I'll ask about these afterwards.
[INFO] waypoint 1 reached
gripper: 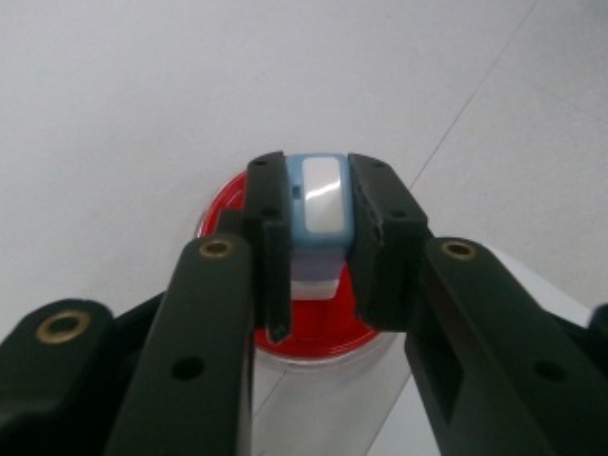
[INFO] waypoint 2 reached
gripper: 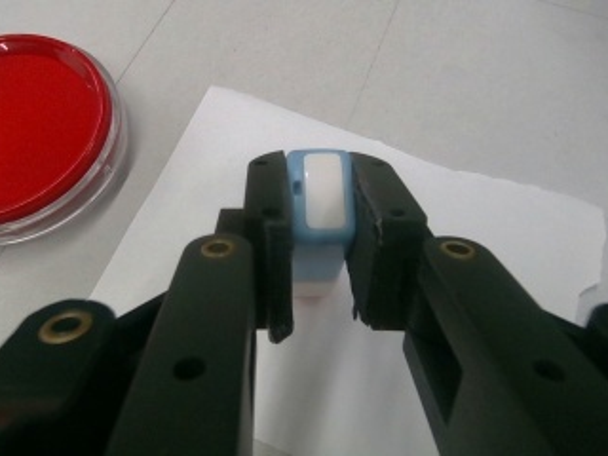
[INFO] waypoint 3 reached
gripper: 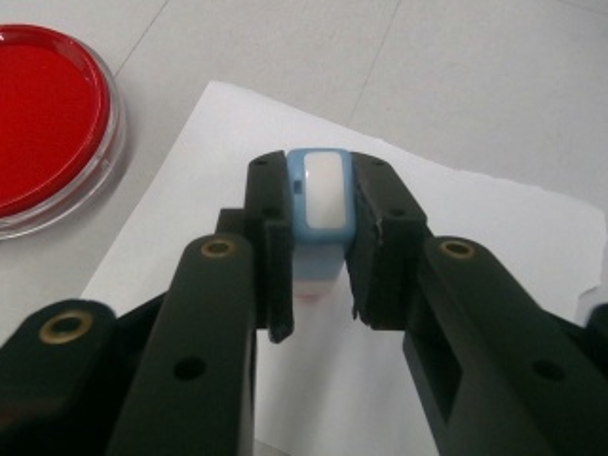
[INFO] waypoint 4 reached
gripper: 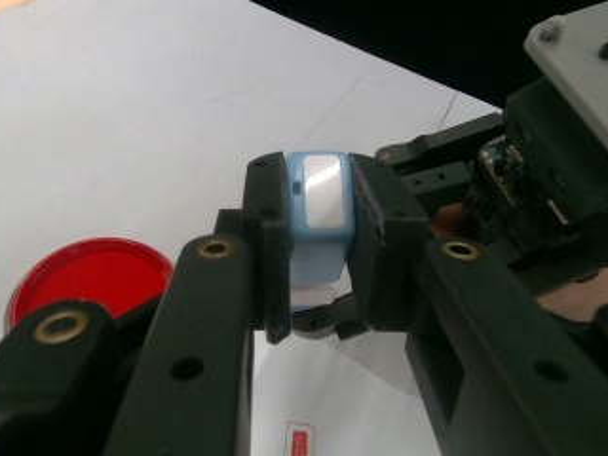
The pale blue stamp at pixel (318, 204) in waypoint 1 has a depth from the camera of 10 cm.
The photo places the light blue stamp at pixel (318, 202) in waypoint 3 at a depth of 10 cm.
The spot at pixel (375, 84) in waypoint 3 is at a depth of 16 cm.
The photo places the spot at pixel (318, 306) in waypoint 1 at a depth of 14 cm.
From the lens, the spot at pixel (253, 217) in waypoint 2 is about 9 cm away.
